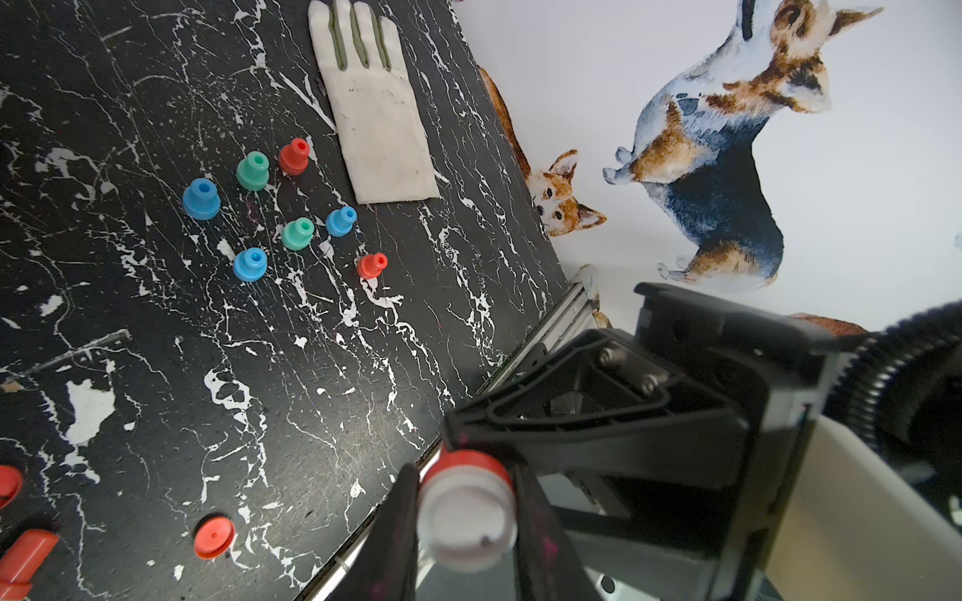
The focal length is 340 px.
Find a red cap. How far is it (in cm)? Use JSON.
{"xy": [295, 153], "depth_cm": 33.1}
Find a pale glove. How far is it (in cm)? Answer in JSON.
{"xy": [382, 136], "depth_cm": 43.6}
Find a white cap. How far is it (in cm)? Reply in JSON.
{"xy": [466, 497], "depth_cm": 8.0}
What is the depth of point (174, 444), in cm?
26.3
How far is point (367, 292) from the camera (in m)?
0.39
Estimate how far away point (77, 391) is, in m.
0.24
